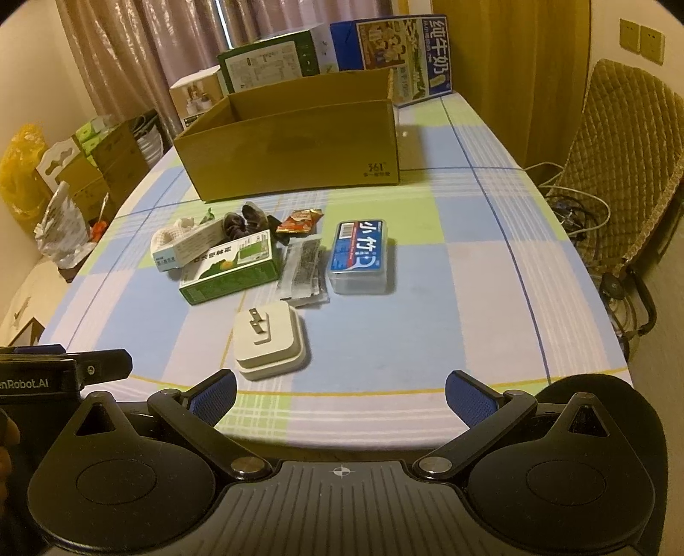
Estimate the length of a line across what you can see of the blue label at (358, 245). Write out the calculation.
True size ≈ 5.0 cm
Edges: (333, 246), (382, 245)
Size in the image = √((382 − 333)² + (246 − 245)²) = 49 px
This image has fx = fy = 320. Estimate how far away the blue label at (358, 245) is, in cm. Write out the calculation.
Distance = focal length × true size / size in the image = 320 × 5.0 / 49 = 32.7 cm
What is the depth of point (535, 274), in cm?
29.9
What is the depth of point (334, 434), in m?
0.236
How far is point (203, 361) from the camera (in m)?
0.297
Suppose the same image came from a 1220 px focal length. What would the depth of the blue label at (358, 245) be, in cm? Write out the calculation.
Distance = focal length × true size / size in the image = 1220 × 5.0 / 49 = 124.5 cm
